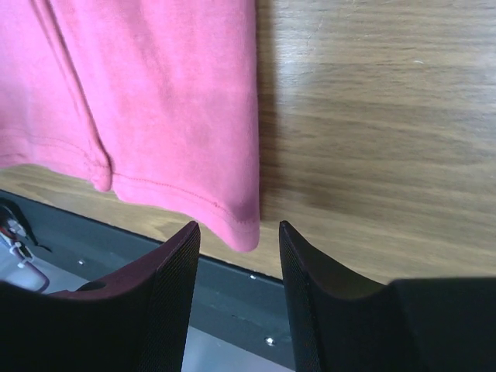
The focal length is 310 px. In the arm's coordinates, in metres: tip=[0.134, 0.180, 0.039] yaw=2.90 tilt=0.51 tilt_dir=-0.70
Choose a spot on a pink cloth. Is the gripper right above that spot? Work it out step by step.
Pink cloth: pixel (128, 96)
Going straight down, the gripper lands at: (251, 209)
Gap right in the image ≈ -0.076 m
Gap up in the image ≈ 0.046 m
Image right, in the arm's axes = (cos(yaw), sin(yaw)) = (cos(2.90), sin(2.90)) = (-0.971, 0.239)
Image up, in the arm's axes = (-sin(yaw), cos(yaw)) = (-0.239, -0.971)
Move = gap right × image right + gap up × image up = -0.076 × (-0.971, 0.239) + 0.046 × (-0.239, -0.971) = (0.063, -0.063) m
Target = tip + move = (0.134, 0.180) + (0.063, -0.063) = (0.197, 0.117) m
Length of the move = √(0.063² + (-0.063)²) = 0.089 m
Lined up (within 0.02 m)? 0.089 ≥ 0.02, so no
